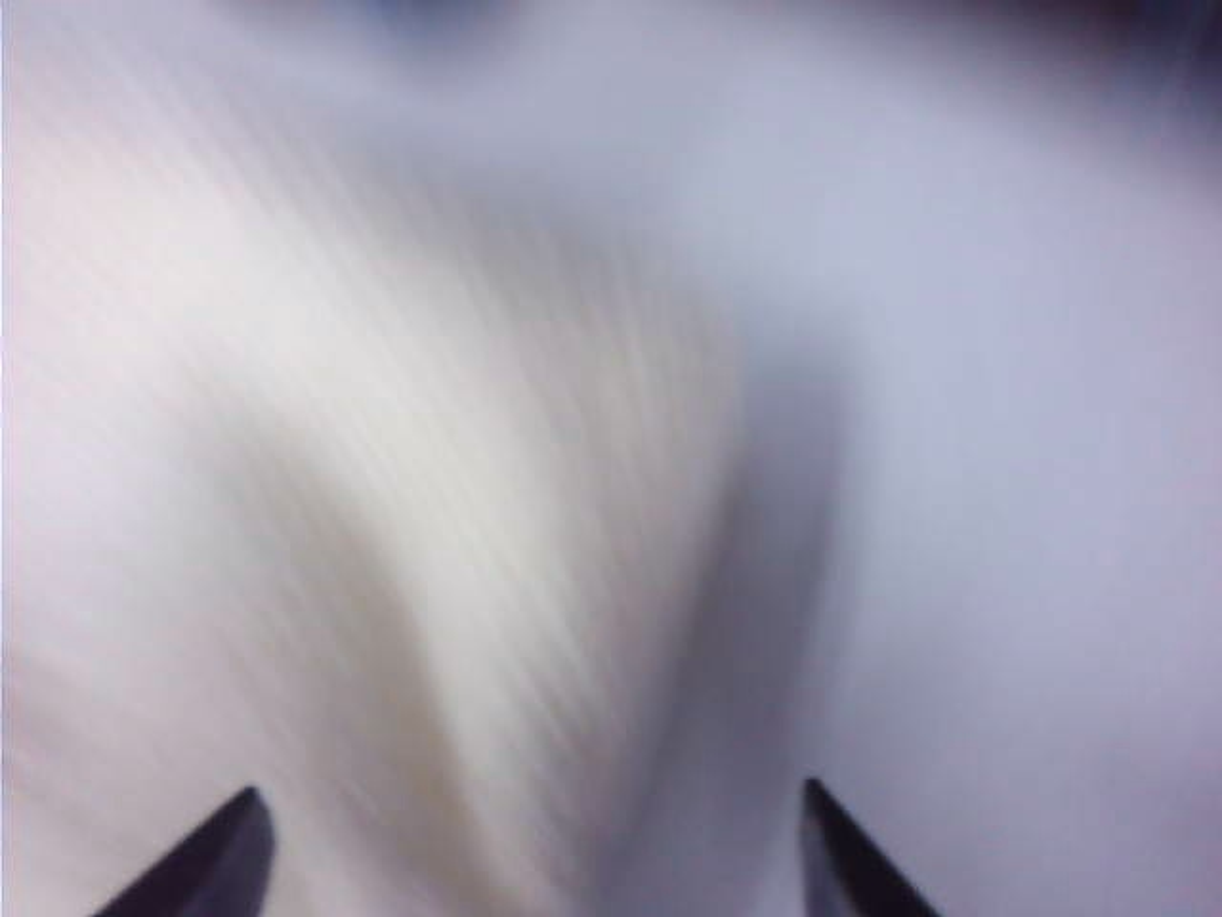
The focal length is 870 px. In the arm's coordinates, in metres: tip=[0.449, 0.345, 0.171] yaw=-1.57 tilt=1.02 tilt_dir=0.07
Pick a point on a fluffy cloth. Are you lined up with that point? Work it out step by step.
Fluffy cloth: at (371, 457)
Going straight down, the gripper lands at: (639, 843)
Gap right in the image: about -0.063 m
Gap up in the image: about 0.082 m
Image right, in the arm's axes = (cos(yaw), sin(yaw)) = (cos(-1.57), sin(-1.57)) = (0.001, -1.000)
Image up, in the arm's axes = (-sin(yaw), cos(yaw)) = (1.000, 0.001)
Move = gap right * image right + gap up * image up = -0.063 * (0.001, -1.000) + 0.082 * (1.000, 0.001) = (0.082, 0.063) m
New position = tip + move = (0.449, 0.345) + (0.082, 0.063) = (0.531, 0.408) m
Distance to move = sqrt(0.082^2 + 0.063^2) = 0.103 m
Lined up (within 0.02 m)? 0.103 >= 0.02, so no
